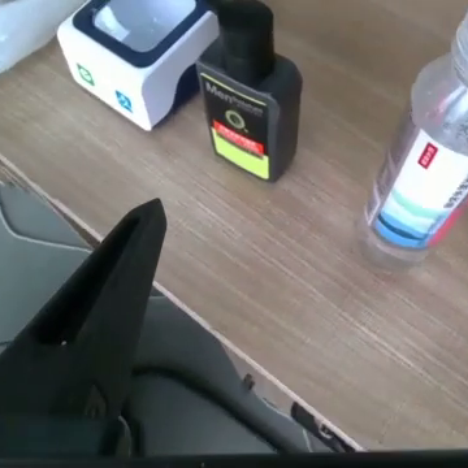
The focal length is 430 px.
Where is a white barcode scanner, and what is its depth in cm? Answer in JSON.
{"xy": [134, 40], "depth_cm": 33.2}
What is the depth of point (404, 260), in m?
0.309
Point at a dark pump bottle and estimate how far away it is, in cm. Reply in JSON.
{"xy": [250, 78], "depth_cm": 26.8}
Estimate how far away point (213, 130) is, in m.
0.326
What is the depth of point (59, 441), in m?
0.060
